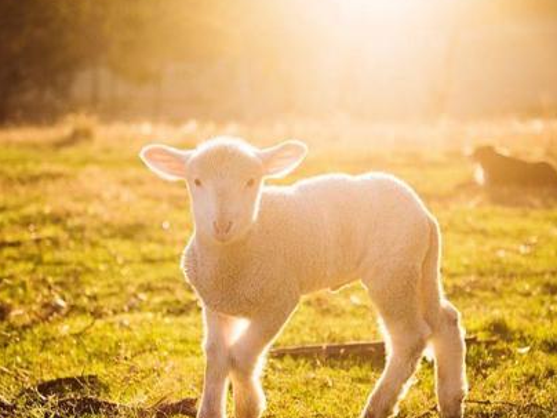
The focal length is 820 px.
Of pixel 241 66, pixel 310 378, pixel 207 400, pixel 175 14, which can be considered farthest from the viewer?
pixel 241 66

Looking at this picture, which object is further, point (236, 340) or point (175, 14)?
point (175, 14)

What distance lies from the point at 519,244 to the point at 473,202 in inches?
120

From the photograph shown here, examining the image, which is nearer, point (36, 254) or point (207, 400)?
point (207, 400)

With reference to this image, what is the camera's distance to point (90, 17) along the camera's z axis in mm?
45481

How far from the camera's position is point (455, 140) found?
2061 centimetres

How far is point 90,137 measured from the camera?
21.8 metres

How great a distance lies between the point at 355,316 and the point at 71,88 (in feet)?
186

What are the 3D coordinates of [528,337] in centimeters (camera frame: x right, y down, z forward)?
(198, 101, 649)

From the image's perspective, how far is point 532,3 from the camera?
31036 millimetres

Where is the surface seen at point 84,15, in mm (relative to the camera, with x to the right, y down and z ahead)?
(-10421, -10375, 44602)

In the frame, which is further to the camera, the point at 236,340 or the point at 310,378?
the point at 310,378

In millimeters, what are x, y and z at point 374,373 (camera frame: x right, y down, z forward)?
(675, 1156, 5776)

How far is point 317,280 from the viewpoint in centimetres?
479

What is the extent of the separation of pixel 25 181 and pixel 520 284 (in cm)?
947

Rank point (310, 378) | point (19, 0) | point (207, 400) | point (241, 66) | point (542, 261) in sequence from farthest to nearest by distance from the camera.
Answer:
1. point (241, 66)
2. point (19, 0)
3. point (542, 261)
4. point (310, 378)
5. point (207, 400)

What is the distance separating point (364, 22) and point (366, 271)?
138ft

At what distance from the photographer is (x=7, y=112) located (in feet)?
141

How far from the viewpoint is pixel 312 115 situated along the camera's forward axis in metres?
44.5

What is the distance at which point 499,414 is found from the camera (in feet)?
16.1

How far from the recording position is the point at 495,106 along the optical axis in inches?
1771

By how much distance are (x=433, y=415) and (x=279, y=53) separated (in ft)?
170

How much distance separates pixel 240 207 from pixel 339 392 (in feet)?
5.79
